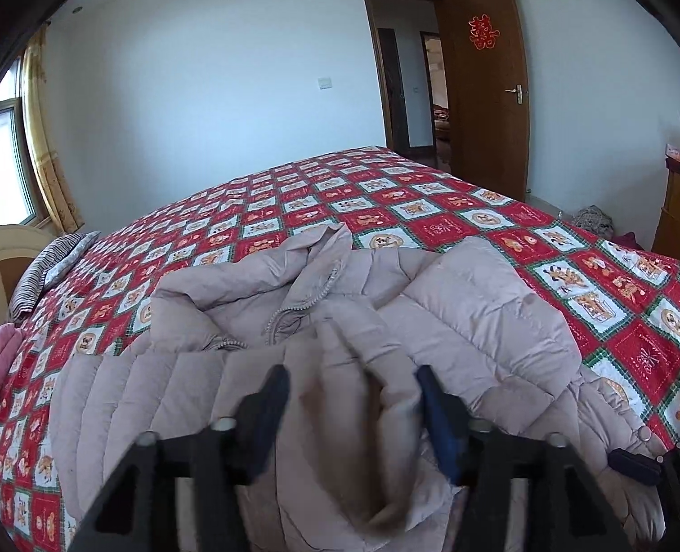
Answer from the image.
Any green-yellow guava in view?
Nope.
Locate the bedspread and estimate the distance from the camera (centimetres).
(x=392, y=205), 53.4cm
